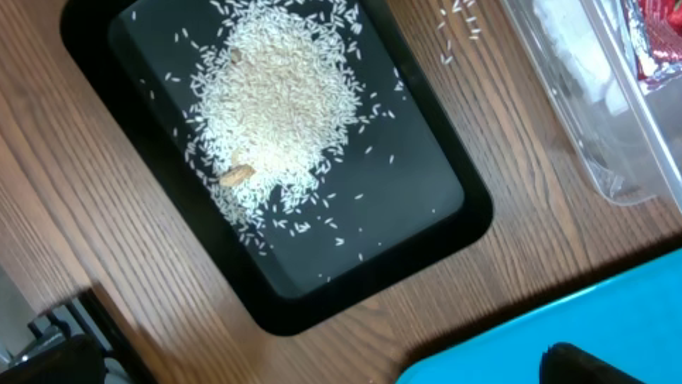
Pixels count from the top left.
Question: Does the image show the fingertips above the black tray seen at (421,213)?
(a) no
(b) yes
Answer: a

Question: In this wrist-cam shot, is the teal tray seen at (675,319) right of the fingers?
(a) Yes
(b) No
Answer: a

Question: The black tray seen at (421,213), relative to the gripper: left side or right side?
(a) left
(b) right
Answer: b

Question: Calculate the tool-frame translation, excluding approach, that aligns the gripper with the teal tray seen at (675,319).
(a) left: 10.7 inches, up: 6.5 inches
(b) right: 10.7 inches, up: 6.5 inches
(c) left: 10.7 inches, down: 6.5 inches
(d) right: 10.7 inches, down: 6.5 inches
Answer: d

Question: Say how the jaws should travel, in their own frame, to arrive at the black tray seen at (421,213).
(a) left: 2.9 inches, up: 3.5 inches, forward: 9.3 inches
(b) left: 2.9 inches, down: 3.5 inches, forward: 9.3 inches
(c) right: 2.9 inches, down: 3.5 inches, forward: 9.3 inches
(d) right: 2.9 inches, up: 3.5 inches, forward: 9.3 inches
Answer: c

